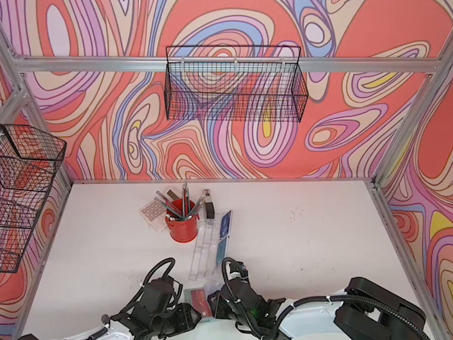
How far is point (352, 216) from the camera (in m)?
1.141
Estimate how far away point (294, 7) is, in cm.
85.3
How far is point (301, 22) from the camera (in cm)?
88.0
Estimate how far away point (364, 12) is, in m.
0.852
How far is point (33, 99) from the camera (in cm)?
99.5
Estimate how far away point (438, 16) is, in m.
0.856
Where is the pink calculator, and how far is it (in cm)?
(154, 212), 112.2 cm
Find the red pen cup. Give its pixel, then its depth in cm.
(183, 223), 102.8 cm
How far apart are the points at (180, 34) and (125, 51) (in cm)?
16.5
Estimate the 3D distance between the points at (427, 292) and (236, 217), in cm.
63.8
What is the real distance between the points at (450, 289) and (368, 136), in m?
0.554
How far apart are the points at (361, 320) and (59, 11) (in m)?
0.987
